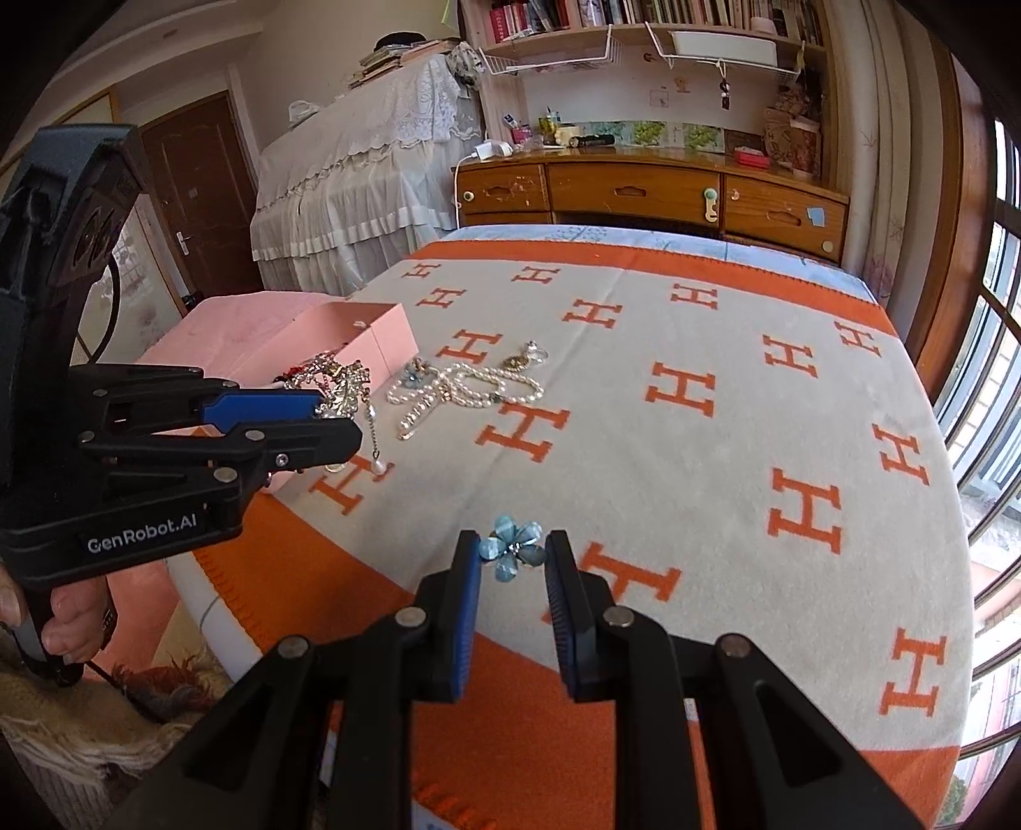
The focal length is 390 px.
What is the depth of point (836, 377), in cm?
22.2
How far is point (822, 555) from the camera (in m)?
0.142
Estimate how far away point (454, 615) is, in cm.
8.1
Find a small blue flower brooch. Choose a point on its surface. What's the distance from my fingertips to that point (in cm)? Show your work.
Where the fingertips would meet: pixel (515, 547), depth ≈ 12.9 cm
Small blue flower brooch: pixel (512, 543), depth ≈ 12.2 cm
Forward = object depth − fingertip depth = 12.2 − 12.9 = -0.7 cm
Right of the fingertips ≈ -0.1 cm
Down from the fingertips ≈ -0.4 cm
Straight-line distance = √(forward² + right² + down²) = √((-0.7)² + (-0.1)² + (-0.4)²) = 0.8 cm
